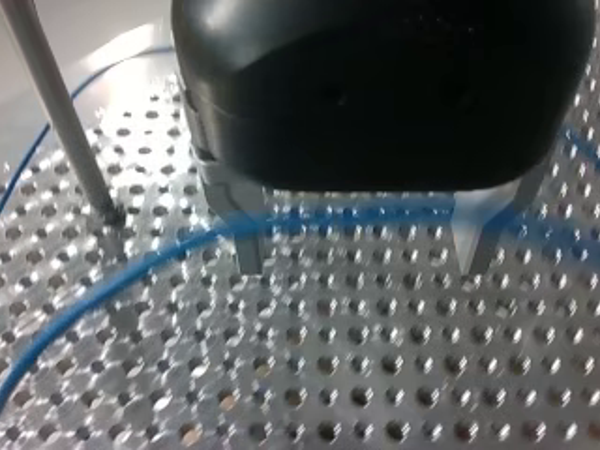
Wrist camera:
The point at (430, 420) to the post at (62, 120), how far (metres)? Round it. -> About 0.20 m apart.
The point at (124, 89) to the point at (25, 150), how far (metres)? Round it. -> About 0.07 m apart.
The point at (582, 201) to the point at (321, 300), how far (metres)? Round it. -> About 0.15 m apart.
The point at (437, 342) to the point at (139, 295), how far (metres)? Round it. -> About 0.14 m apart.
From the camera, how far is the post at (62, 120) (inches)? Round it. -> Estimated at 10 in.
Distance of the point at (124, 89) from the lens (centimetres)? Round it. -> Looks like 35 cm.
